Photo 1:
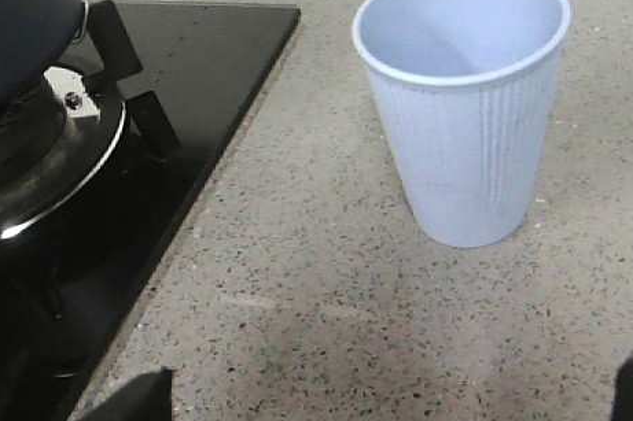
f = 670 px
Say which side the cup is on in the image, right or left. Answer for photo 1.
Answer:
right
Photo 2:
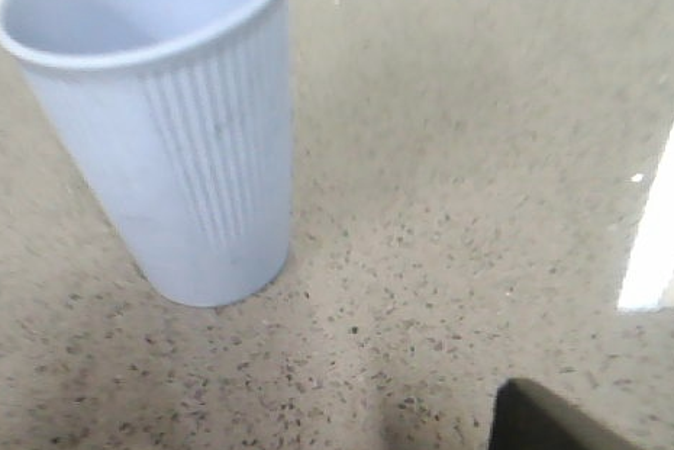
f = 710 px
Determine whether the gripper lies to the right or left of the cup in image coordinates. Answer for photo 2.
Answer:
right
